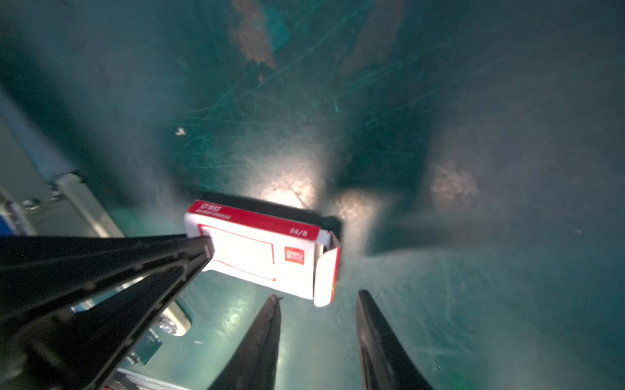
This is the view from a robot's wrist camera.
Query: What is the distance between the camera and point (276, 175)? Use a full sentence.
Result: By my estimate, point (276, 175) is 9.7 centimeters from the camera.
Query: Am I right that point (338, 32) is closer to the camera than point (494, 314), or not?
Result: yes
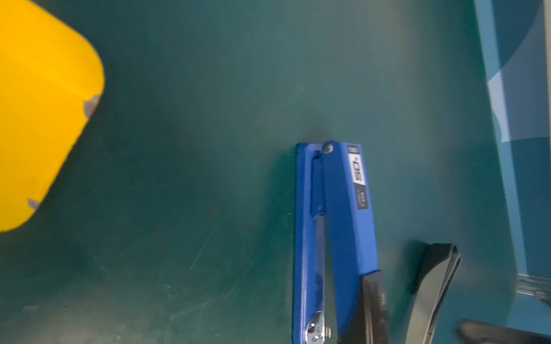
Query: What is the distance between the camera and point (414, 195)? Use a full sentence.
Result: By my estimate, point (414, 195) is 35.0 centimeters from the camera.
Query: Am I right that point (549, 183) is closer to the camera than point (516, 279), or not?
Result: yes
